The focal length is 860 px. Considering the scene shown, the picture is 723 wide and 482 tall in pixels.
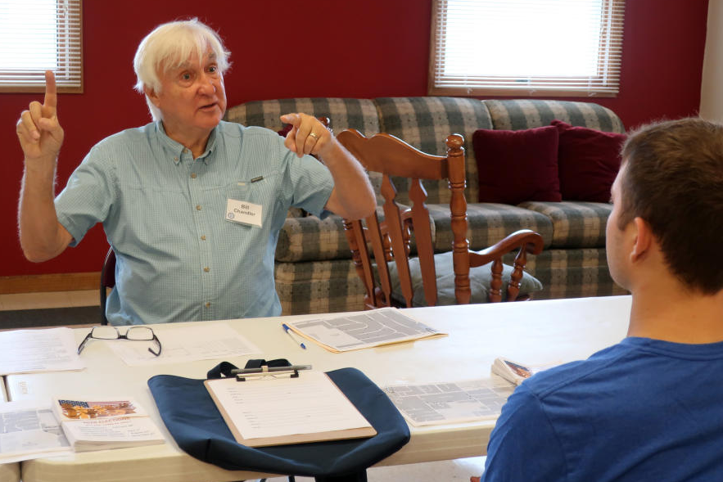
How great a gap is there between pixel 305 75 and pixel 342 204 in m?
3.01

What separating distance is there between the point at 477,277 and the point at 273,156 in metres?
1.02

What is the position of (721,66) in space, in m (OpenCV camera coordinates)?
(2.39, -1.16, 5.68)

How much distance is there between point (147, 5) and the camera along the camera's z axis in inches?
187

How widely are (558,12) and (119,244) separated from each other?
13.7ft

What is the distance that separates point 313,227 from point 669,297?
313 cm

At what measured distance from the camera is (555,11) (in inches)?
218

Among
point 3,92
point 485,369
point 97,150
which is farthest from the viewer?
point 3,92

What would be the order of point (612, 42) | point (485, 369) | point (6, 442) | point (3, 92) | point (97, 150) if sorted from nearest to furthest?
point (6, 442)
point (485, 369)
point (97, 150)
point (3, 92)
point (612, 42)

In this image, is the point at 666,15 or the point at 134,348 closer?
the point at 134,348

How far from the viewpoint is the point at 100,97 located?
15.6 feet

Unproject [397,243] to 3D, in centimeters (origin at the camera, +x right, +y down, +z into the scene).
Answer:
(11, 1, 271)

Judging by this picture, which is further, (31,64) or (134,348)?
(31,64)

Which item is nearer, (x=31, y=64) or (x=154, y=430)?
(x=154, y=430)

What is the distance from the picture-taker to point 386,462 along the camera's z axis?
120 centimetres

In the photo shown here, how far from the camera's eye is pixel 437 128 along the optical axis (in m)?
4.89

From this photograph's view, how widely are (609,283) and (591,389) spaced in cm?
388

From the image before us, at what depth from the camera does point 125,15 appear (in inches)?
185

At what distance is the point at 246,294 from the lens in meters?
2.12

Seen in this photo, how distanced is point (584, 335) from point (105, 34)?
3715 mm

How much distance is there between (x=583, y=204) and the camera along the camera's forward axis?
4.68 metres

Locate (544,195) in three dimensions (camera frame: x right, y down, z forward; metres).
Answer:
(1.02, -0.26, 4.77)

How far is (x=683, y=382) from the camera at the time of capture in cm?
83
